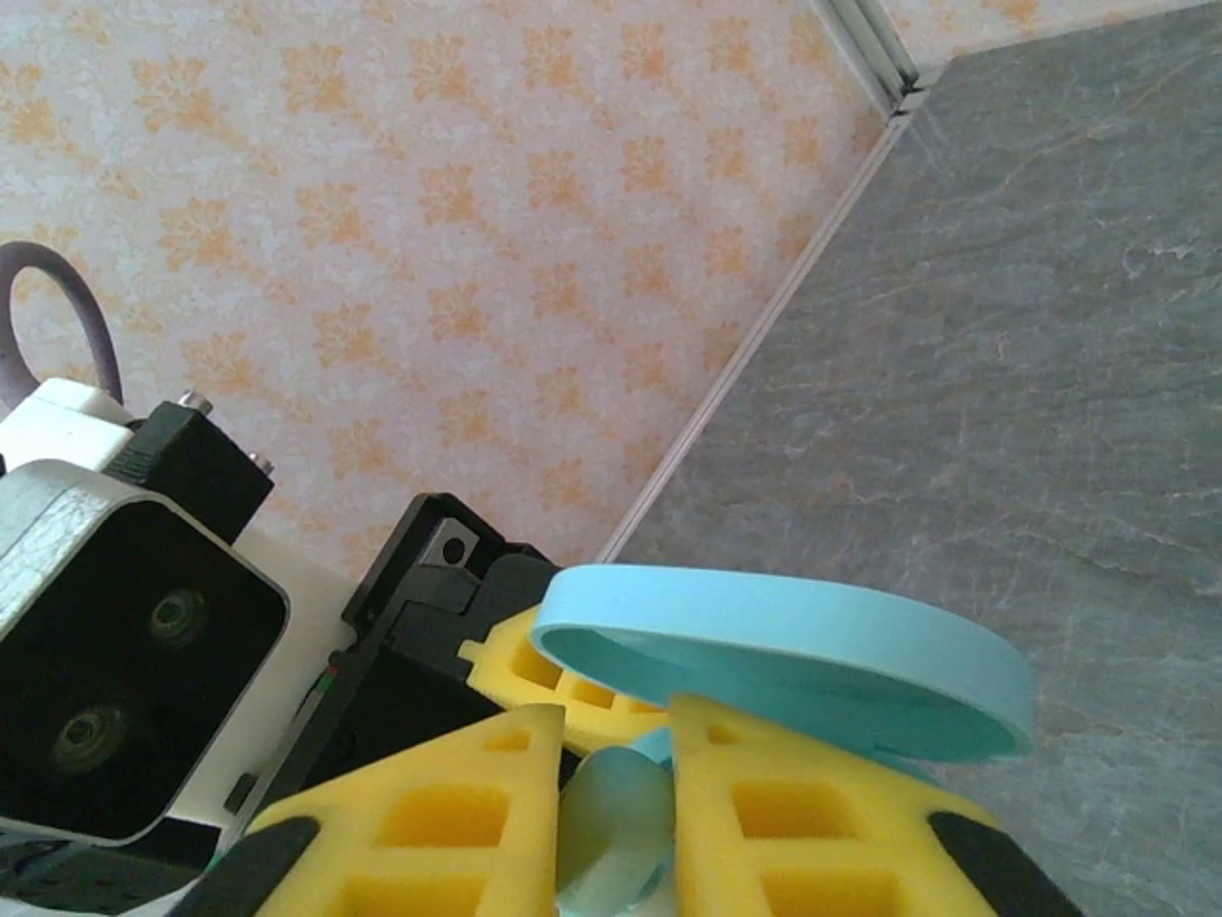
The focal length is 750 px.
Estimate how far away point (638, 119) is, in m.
0.673
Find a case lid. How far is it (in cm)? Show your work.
Pixel: (684, 631)
Edge pixels: (546, 592), (1034, 714)
Apparent size = √((1034 - 546)² + (714 - 592)²) = 503 px
True size ≈ 5.3 cm
Distance = focal length · true size / apparent size = 750 · 5.3 / 503 = 7.9 cm
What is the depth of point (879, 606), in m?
0.072
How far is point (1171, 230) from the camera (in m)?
0.458
